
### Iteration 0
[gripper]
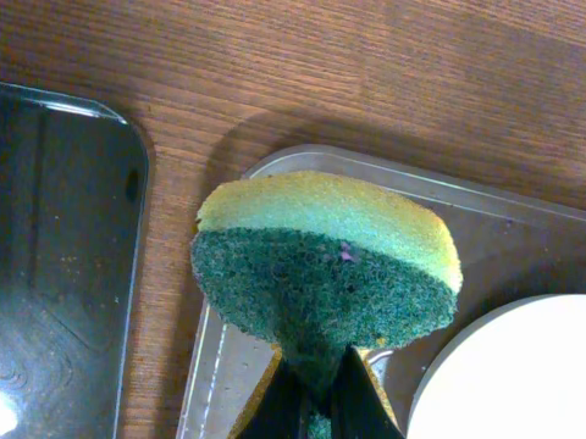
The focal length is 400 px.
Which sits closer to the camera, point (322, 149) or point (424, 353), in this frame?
point (322, 149)

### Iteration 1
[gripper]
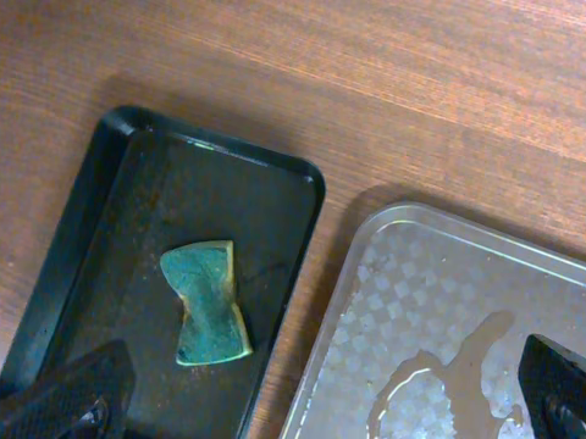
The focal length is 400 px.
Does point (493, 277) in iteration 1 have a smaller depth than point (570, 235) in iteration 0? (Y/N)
N
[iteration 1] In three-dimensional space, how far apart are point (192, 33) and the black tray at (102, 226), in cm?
19.2
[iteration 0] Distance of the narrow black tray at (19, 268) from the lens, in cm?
21.8
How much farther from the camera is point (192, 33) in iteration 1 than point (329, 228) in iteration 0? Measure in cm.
29.2
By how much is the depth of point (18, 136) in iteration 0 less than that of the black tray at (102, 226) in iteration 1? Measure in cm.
15.4
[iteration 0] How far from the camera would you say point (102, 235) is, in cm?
21.7
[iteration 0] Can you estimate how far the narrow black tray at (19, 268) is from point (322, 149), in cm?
17.1
